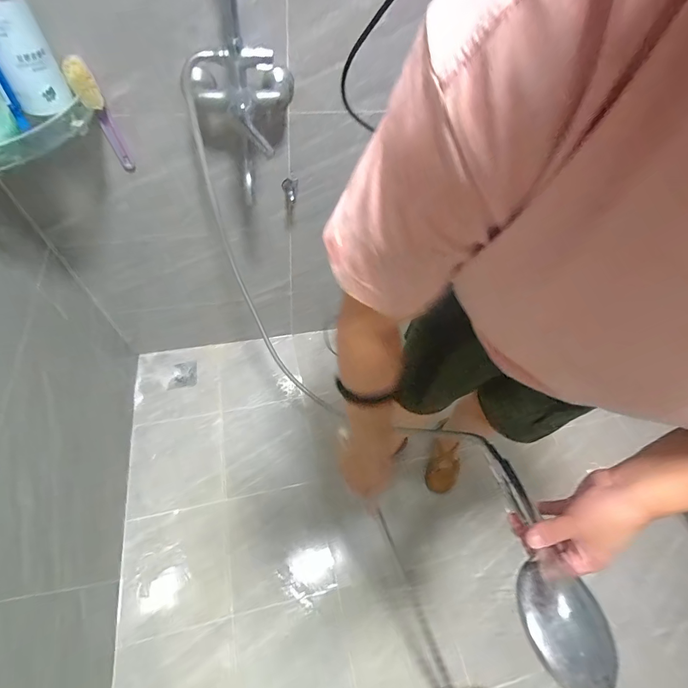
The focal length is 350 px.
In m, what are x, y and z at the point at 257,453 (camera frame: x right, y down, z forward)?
(-0.312, 0.388, 1.253)

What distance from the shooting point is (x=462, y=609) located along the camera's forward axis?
1.07m

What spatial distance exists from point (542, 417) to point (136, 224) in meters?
1.06

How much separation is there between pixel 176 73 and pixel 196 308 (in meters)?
0.75

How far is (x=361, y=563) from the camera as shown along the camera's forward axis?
1128mm

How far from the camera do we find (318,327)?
1.51 metres

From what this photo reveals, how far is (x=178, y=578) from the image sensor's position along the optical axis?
1038 mm

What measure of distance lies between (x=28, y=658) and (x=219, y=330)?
115.6 centimetres

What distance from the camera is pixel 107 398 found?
128.4cm

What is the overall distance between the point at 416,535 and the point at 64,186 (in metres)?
1.34

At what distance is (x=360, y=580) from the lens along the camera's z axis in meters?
1.10

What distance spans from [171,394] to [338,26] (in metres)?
1.24

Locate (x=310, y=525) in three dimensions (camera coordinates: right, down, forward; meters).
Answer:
(-0.114, 0.595, 1.173)

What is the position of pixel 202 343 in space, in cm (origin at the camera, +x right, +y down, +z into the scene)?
(-57.1, -0.4, 138.8)

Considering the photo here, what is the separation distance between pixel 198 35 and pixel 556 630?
92.6cm

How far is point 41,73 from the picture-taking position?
499mm

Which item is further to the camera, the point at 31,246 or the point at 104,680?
the point at 104,680

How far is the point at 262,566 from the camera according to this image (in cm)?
108.3

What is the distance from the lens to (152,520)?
3.620 feet
